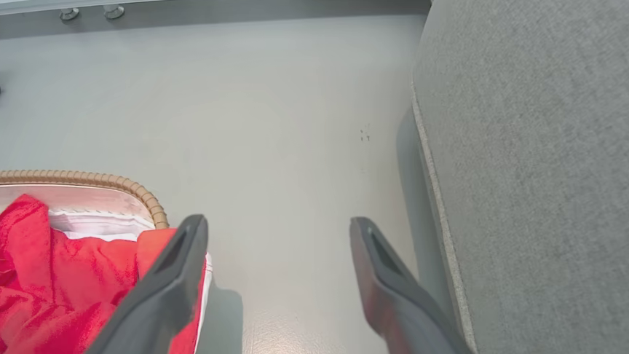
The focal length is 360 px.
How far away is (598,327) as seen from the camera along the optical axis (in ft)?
0.51

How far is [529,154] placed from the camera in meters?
0.20

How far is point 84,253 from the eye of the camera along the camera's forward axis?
0.30 meters

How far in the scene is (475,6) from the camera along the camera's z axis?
261mm

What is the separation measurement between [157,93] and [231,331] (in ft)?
1.25

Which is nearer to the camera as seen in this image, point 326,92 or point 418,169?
point 418,169

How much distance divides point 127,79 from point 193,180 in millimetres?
240

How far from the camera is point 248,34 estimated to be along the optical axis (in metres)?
0.61

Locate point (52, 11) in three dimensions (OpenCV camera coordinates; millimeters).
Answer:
(-521, -335, 657)

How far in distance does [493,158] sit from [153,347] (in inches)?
8.69

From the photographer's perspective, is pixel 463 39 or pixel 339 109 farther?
pixel 339 109

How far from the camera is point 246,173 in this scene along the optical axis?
465mm

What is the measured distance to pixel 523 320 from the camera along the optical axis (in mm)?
200

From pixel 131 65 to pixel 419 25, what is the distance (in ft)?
1.58

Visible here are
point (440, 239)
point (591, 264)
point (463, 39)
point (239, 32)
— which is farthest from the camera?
point (239, 32)

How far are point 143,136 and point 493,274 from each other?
1.505 ft

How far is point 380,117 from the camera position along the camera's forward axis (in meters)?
0.52

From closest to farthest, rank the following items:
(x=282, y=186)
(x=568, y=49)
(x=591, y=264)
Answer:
1. (x=591, y=264)
2. (x=568, y=49)
3. (x=282, y=186)

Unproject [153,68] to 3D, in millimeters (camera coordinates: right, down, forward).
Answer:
(-266, -181, 570)

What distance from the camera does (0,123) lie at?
503 mm

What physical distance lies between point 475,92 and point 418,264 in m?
0.21

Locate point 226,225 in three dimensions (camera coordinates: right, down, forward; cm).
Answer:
(-10.8, 5.9, 42.5)

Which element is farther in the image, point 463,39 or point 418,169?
point 418,169
